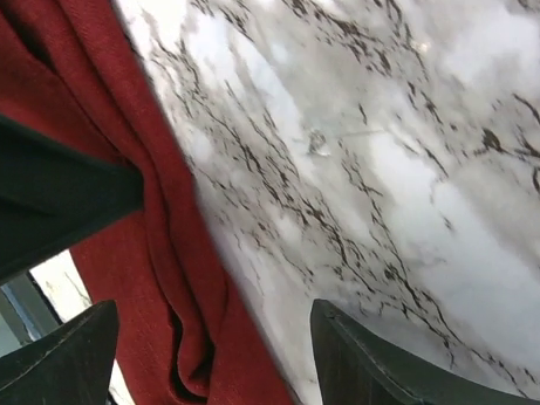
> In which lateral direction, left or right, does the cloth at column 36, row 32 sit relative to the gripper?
Measured against the claw, the cloth lies left.
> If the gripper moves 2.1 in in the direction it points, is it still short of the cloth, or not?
yep
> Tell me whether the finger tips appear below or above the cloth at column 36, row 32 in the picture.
The finger tips appear below the cloth at column 36, row 32 in the picture.
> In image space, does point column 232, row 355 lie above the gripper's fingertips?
Nope.
